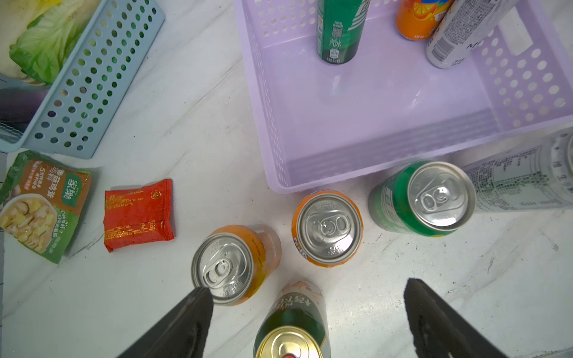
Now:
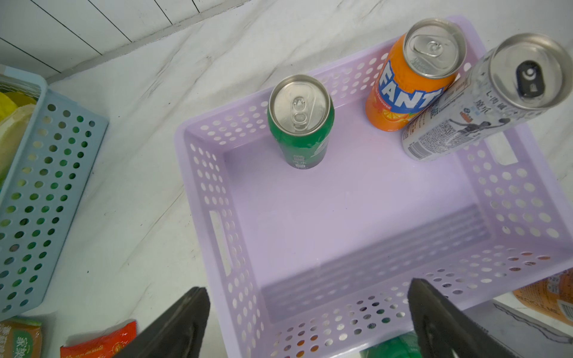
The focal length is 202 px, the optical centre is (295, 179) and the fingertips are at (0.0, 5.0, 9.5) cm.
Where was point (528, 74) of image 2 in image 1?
out of view
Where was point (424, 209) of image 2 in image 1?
[441, 108]
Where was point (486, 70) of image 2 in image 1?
out of view
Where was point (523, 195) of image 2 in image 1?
[535, 76]
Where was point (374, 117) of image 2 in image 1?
[404, 22]
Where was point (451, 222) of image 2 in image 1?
[466, 121]
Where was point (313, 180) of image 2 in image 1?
[342, 77]
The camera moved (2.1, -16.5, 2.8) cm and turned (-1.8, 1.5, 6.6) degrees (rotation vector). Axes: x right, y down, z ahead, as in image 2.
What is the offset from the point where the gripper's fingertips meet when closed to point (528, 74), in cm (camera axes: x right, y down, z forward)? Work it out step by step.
Match in image 1: out of view, so can't triangulate
Depth ≈ 13.5 cm
Right of the camera ≈ 15.6 cm
Down from the camera ≈ -6.7 cm
Offset = (right, down, depth) − fingertips = (15.6, -6.7, 13.5) − (0.0, 5.0, 9.5) = (15.6, -11.7, 4.0) cm
If I closed now, would that point be between the fingertips? no
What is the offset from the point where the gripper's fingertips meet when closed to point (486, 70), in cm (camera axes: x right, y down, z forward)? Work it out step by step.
Match in image 1: out of view, so can't triangulate
Depth ≈ 14.0 cm
Right of the camera ≈ 13.3 cm
Down from the camera ≈ -7.1 cm
Offset = (right, down, depth) − fingertips = (13.3, -7.1, 14.0) − (0.0, 5.0, 9.5) = (13.3, -12.1, 4.5) cm
If I closed now, would that point be between the fingertips? no
